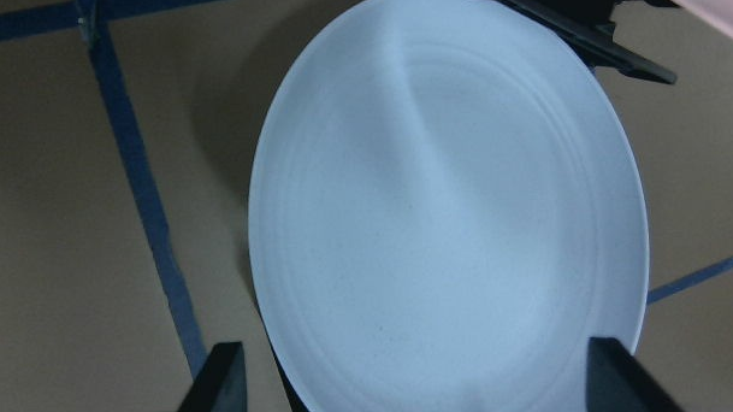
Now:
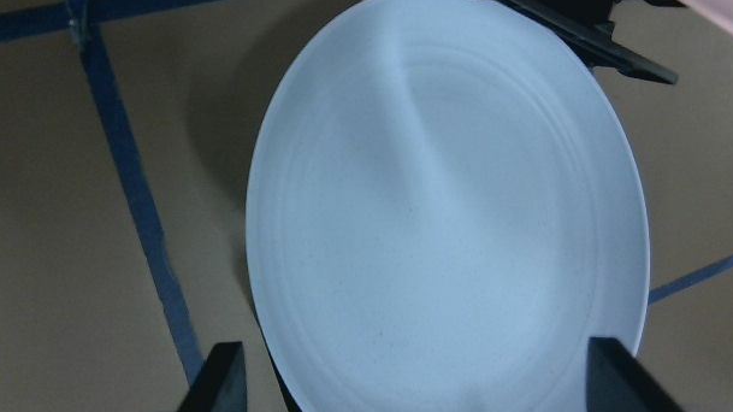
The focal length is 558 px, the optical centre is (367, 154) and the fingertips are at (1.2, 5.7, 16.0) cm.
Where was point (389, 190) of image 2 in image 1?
[390, 187]
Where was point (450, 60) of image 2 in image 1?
[451, 58]
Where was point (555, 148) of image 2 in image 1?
[555, 147]
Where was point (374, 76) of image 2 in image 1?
[376, 75]
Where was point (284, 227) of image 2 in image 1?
[282, 220]
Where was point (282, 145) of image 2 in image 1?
[284, 142]
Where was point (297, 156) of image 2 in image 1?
[299, 152]
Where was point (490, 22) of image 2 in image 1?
[490, 22]
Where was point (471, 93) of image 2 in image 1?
[471, 89]
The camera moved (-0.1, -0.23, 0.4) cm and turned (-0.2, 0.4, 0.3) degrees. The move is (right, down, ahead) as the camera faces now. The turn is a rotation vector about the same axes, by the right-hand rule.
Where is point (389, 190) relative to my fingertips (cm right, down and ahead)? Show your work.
Same point in image 1: (390, 187)
Lens distortion: small
With the camera's turn undone = (390, 187) rotated by (0.2, -0.4, -0.3) degrees = (386, 185)
Parallax in y = 185 - 190 = -5 px, too small to triangulate
Estimated depth ≈ 24.3 cm
Right of the camera = (x - centre x) * depth / focal length = (389 - 367) * 24.3 / 558 = 1.0 cm
Down from the camera = (y - centre y) * depth / focal length = (190 - 154) * 24.3 / 558 = 1.6 cm
From the fingertips = (right, down, depth) - fingertips = (1.0, 1.6, 24.3) - (1.2, 5.7, 16.0) = (-0.2, -4.1, 8.3) cm
Between the fingers? no
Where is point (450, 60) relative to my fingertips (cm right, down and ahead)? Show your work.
Same point in image 1: (451, 58)
Lens distortion: small
With the camera's turn undone = (451, 58) rotated by (0.2, -0.4, -0.3) degrees = (447, 56)
Parallax in y = 56 - 60 = -4 px, too small to triangulate
Estimated depth ≈ 24.2 cm
Right of the camera = (x - centre x) * depth / focal length = (450 - 367) * 24.2 / 558 = 3.6 cm
Down from the camera = (y - centre y) * depth / focal length = (60 - 154) * 24.2 / 558 = -4.1 cm
From the fingertips = (right, down, depth) - fingertips = (3.6, -4.1, 24.2) - (1.2, 5.7, 16.0) = (2.4, -9.8, 8.2) cm
Between the fingers? no
